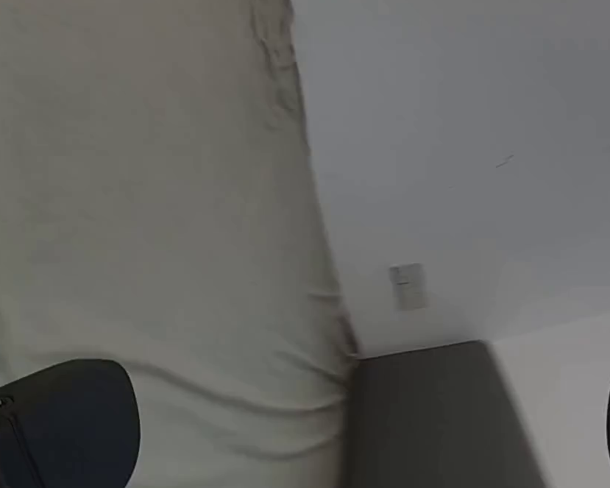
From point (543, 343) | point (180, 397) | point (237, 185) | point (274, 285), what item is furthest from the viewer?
point (543, 343)

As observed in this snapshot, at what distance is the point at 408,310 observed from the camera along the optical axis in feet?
4.938

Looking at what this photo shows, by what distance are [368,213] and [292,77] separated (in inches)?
21.36

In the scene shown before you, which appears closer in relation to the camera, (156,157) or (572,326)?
(156,157)

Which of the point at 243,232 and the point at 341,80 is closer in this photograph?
the point at 243,232

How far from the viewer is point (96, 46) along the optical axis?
0.351 metres

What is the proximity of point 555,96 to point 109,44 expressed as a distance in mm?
1297

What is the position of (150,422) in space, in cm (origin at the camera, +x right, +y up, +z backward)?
(-15.2, -17.7, -37.6)

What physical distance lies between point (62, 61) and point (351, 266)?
4.124ft

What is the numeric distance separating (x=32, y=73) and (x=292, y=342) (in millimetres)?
637

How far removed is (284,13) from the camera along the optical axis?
1055 mm

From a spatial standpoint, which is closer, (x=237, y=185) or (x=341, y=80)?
(x=237, y=185)

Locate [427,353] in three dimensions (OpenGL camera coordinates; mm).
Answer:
(400, -383, -1358)

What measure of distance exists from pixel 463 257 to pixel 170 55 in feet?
3.927

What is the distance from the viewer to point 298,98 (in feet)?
3.650

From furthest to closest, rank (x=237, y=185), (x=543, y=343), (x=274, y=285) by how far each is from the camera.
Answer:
(x=543, y=343)
(x=274, y=285)
(x=237, y=185)

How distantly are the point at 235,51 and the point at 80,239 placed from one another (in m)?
0.502

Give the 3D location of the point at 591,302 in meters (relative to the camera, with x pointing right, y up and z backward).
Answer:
(1.078, -0.275, -1.353)

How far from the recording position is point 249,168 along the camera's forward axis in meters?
0.714

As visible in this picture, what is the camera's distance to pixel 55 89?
304 millimetres

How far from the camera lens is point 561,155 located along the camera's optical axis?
1.192 meters

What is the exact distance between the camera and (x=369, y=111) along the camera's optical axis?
4.203 ft

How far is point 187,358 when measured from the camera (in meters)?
0.459
